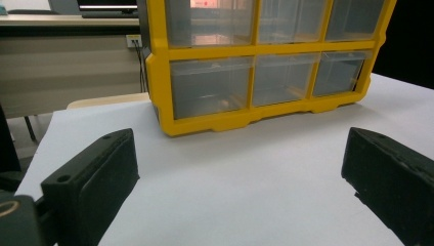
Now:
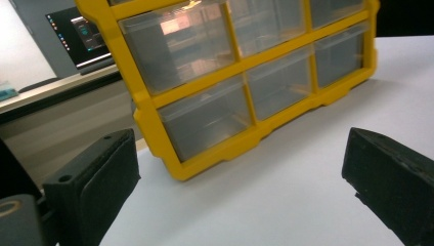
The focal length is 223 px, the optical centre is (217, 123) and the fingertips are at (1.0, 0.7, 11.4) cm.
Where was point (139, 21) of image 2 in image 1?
out of view
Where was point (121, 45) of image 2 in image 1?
out of view
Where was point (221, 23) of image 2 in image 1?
[249, 13]
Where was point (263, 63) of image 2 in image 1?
[274, 54]
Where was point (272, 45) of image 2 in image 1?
[287, 42]
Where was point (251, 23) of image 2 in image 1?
[271, 24]
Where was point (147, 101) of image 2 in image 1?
[164, 50]
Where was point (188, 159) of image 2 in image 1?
[181, 118]
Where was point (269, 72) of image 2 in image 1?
[277, 64]
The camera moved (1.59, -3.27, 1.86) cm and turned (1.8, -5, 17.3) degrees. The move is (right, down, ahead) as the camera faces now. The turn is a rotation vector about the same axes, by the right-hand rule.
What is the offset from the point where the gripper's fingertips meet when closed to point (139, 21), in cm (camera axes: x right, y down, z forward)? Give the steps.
Match in image 1: out of view, so can't triangulate
Depth ~ 21.3 cm
Right of the camera = (x - centre x) * depth / focal length = (139 - 217) * 21.3 / 223 = -7.5 cm
Down from the camera = (y - centre y) * depth / focal length = (21 - 123) * 21.3 / 223 = -9.7 cm
Offset = (right, down, depth) - fingertips = (-7.5, -9.7, 21.3) - (1.0, 0.7, 11.4) = (-8.5, -10.4, 9.9) cm
Would closing now pinch that exact spot? no
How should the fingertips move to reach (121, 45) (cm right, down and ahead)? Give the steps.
Match in image 1: out of view, so can't triangulate
Depth ~ 21.1 cm
Right of the camera = (x - centre x) * depth / focal length = (121 - 217) * 21.1 / 223 = -9.1 cm
Down from the camera = (y - centre y) * depth / focal length = (45 - 123) * 21.1 / 223 = -7.4 cm
Offset = (right, down, depth) - fingertips = (-9.1, -7.4, 21.1) - (1.0, 0.7, 11.4) = (-10.1, -8.1, 9.7) cm
Would closing now pinch that exact spot? no
